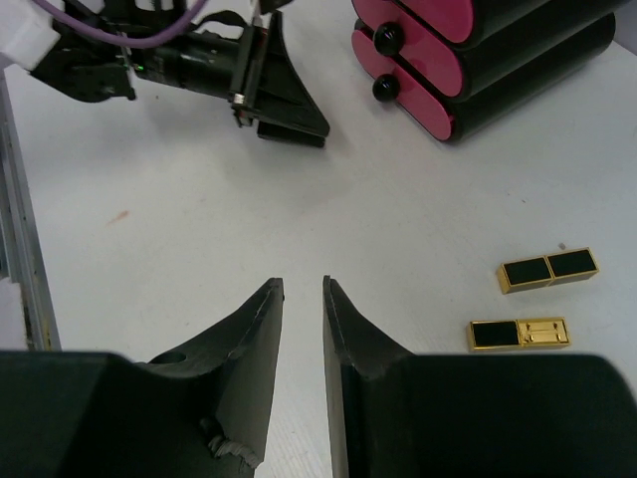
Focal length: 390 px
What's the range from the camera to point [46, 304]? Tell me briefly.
Somewhere near 439 millimetres.
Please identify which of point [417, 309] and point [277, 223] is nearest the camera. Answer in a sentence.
Point [417, 309] is the nearer one.
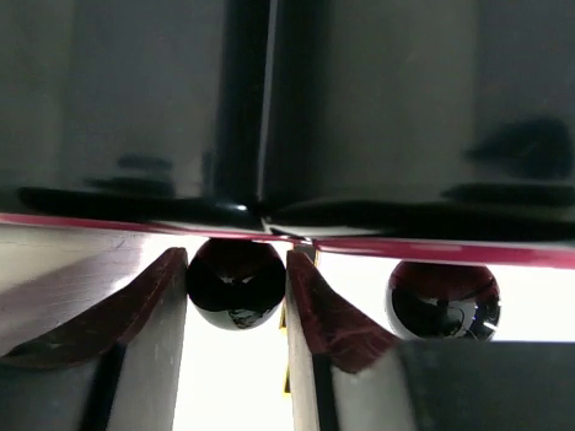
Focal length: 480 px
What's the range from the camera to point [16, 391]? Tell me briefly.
Somewhere near 46 millimetres.
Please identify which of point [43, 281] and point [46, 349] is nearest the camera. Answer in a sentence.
Point [46, 349] is the nearer one.
